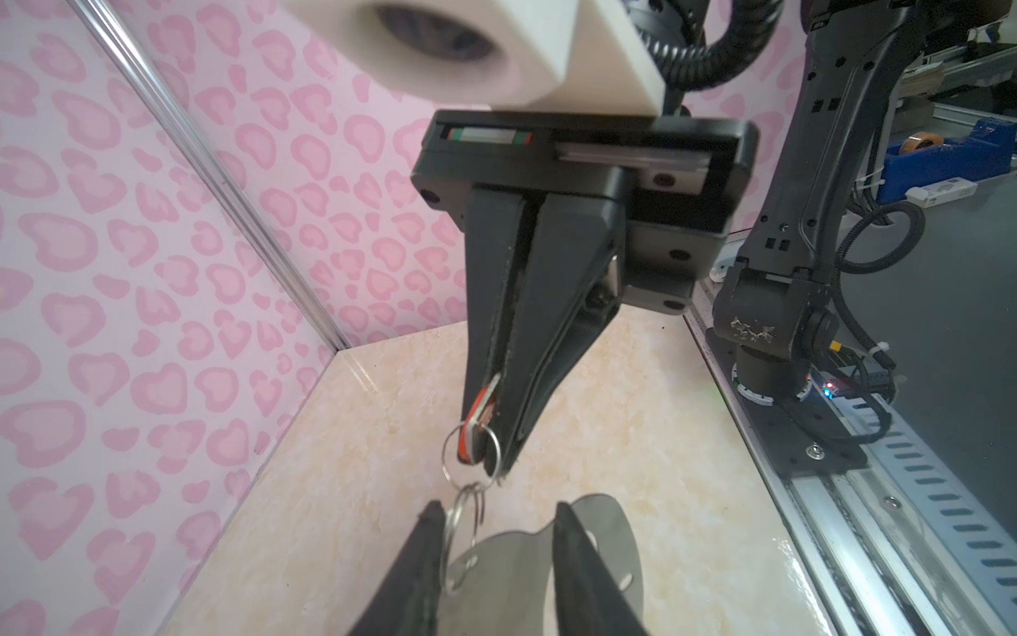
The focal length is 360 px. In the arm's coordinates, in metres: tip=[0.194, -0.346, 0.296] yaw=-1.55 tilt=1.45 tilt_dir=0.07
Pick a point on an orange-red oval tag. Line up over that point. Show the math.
Orange-red oval tag: pixel (477, 422)
Going straight down, the gripper lands: below the picture
Gap right in the picture: about 0.001 m
Gap up in the picture: about 0.020 m
Picture right, in the arm's axes = (cos(yaw), sin(yaw)) = (cos(-1.55), sin(-1.55)) = (0.021, -1.000)
Picture up, in the arm's axes = (-sin(yaw), cos(yaw)) = (1.000, 0.021)
Move = gap right * picture right + gap up * picture up = 0.001 * (0.021, -1.000) + 0.020 * (1.000, 0.021) = (0.020, -0.001) m
Goal = tip + move = (0.194, -0.346) + (0.020, -0.001) = (0.214, -0.347) m
Length of the move = sqrt(0.020^2 + (-0.001)^2) = 0.02002 m
Lined up before moving (within 0.02 m)? 0.02002 >= 0.02, so no
